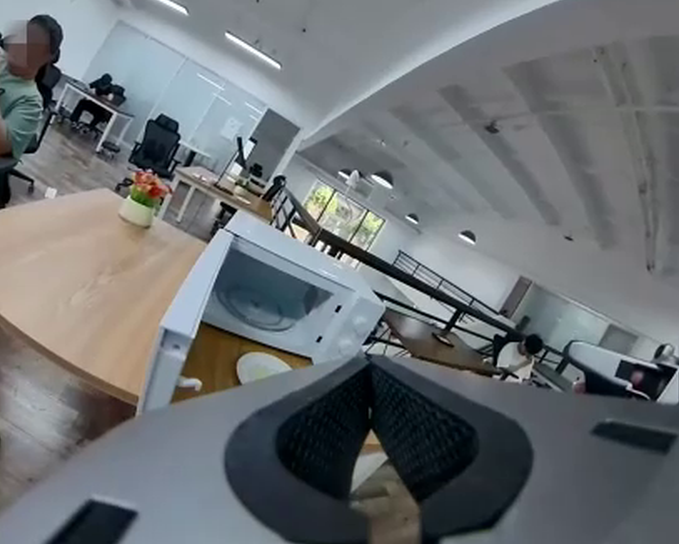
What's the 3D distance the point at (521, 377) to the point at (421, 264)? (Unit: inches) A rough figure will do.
That's roughly 167 in.

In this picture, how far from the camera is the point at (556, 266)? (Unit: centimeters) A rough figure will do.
Its depth is about 468 cm.

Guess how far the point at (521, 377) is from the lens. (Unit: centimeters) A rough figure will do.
I'd estimate 229 cm.

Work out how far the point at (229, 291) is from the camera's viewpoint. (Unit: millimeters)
About 733 mm from the camera.

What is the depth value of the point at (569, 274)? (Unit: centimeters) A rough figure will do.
The depth is 451 cm.

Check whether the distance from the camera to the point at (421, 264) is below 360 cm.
No

